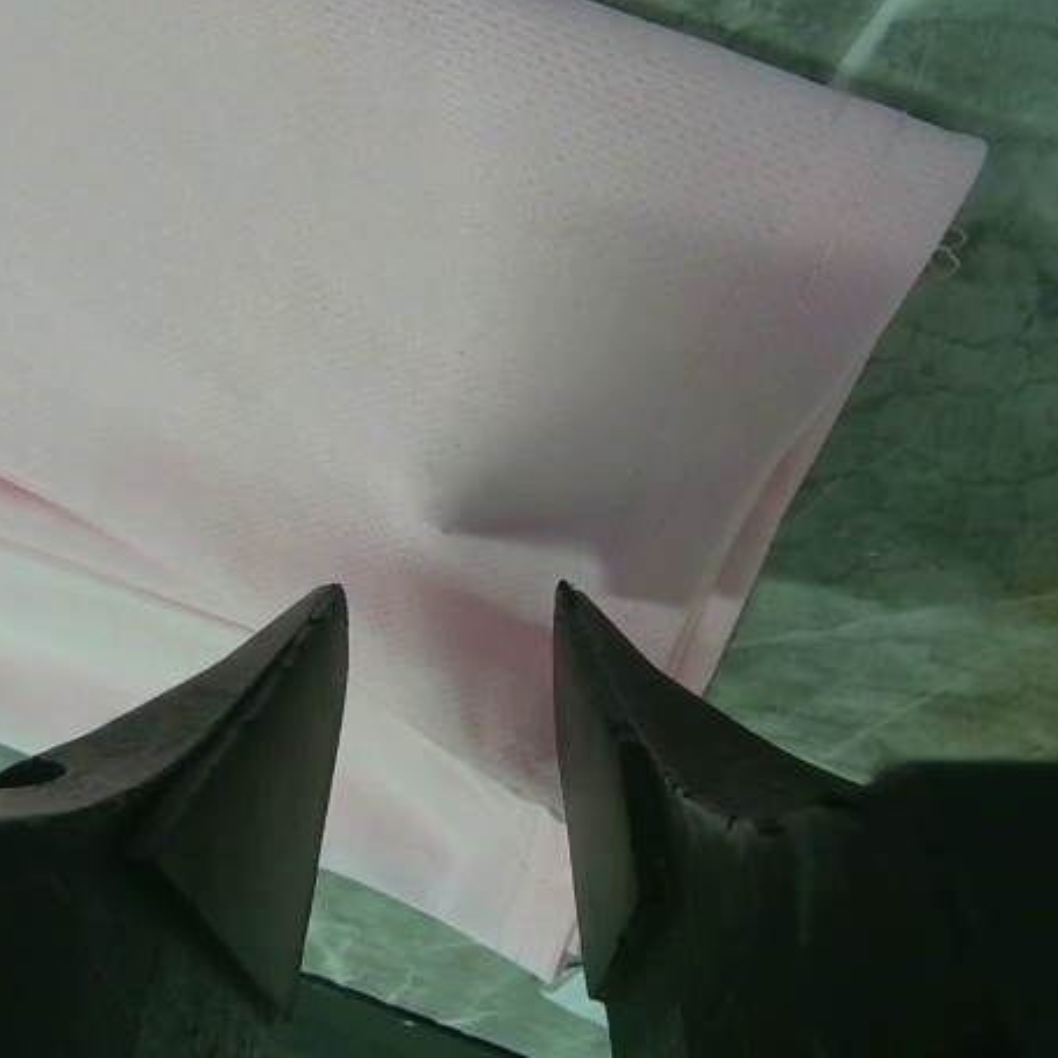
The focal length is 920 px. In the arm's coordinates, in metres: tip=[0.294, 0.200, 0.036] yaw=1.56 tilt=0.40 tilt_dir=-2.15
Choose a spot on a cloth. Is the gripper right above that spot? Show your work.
Cloth: at (177, 289)
Where the gripper would land: (483, 542)
Offset right in the image ≈ -0.054 m
Offset up in the image ≈ 0.039 m
Image right, in the arm's axes = (cos(yaw), sin(yaw)) = (cos(1.56), sin(1.56)) = (0.011, 1.000)
Image up, in the arm's axes = (-sin(yaw), cos(yaw)) = (-1.000, 0.011)
Move = offset right * image right + offset up * image up = -0.054 * (0.011, 1.000) + 0.039 * (-1.000, 0.011) = (-0.040, -0.054) m
Goal = tip + move = (0.294, 0.200) + (-0.040, -0.054) = (0.254, 0.146) m
Length of the move = sqrt((-0.040)^2 + (-0.054)^2) = 0.067 m
Lined up (within 0.02 m)? 0.067 >= 0.02, so no
